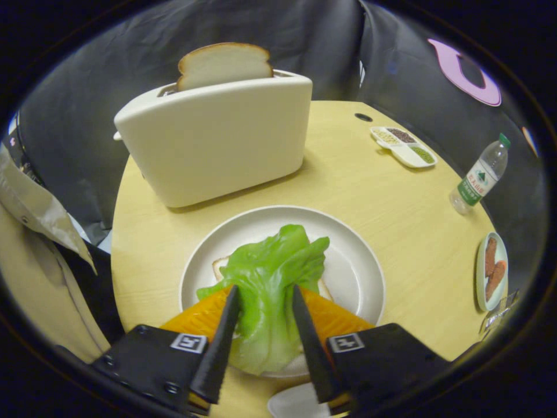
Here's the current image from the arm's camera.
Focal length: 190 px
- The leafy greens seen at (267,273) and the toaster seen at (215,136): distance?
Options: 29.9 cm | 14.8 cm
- 14.8 cm
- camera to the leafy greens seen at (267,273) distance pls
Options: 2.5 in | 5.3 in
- 5.3 in
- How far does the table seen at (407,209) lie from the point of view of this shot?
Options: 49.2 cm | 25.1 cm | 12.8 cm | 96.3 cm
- 25.1 cm
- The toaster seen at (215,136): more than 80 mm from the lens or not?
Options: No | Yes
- Yes
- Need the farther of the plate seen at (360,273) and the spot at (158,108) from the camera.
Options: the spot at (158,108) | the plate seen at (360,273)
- the plate seen at (360,273)
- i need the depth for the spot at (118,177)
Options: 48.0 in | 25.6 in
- 25.6 in
